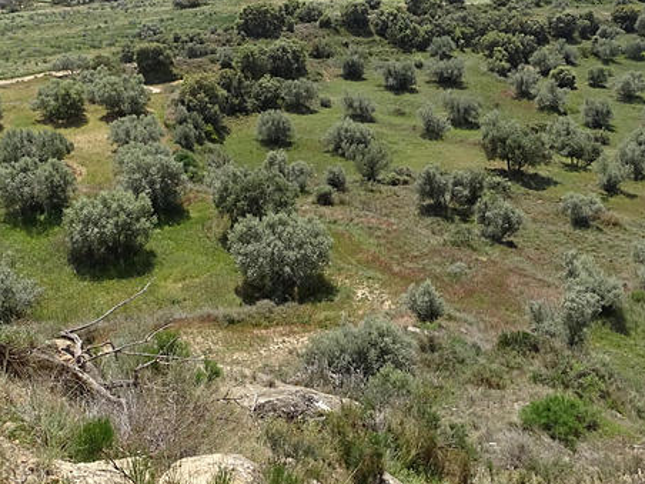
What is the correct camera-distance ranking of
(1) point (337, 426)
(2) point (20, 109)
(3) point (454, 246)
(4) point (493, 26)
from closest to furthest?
(1) point (337, 426) → (3) point (454, 246) → (2) point (20, 109) → (4) point (493, 26)

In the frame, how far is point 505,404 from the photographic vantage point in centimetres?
1592

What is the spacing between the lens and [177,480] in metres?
6.52

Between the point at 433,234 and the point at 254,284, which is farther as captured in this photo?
the point at 433,234

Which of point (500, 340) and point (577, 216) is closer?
point (500, 340)

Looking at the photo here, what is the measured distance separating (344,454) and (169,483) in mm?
3368

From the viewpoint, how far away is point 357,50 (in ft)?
193

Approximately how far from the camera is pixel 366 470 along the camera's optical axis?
901 cm

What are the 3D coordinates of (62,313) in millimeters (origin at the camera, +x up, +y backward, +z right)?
(-2206, -21661, -8302)

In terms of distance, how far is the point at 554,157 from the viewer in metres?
44.0

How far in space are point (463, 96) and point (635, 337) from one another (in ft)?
105

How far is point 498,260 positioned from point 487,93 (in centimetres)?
2969

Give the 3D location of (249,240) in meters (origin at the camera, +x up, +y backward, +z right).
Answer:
(0.12, -25.14, -2.78)

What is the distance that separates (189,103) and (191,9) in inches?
1590

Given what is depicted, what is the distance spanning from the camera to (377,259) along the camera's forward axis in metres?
27.7

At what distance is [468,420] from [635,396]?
557cm

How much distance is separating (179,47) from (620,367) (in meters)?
48.7

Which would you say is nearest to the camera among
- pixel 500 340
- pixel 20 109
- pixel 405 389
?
pixel 405 389

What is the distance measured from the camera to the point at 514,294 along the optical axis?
25.2m

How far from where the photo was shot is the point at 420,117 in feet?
153

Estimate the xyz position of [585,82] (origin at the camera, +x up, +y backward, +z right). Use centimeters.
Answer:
(1477, -5723, 2434)

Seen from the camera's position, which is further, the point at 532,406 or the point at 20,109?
the point at 20,109

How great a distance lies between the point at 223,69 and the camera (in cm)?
5016
